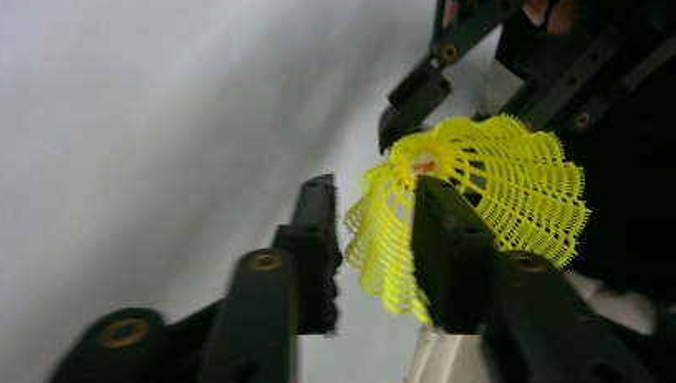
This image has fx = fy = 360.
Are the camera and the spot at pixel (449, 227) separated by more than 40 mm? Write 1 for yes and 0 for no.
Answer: 1
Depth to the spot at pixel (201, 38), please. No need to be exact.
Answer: 238 mm
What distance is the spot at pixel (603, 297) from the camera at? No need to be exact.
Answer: 309 mm
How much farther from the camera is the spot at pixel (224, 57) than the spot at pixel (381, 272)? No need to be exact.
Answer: 132 mm
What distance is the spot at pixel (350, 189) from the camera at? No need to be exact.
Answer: 261 mm
